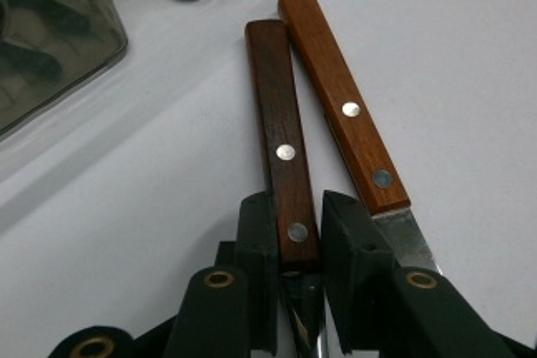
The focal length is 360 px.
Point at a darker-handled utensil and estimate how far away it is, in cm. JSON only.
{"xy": [283, 142], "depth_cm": 10.0}
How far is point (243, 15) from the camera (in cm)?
15.2
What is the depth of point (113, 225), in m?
0.114
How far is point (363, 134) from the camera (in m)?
0.116
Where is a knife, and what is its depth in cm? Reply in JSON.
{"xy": [346, 107], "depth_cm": 12.1}
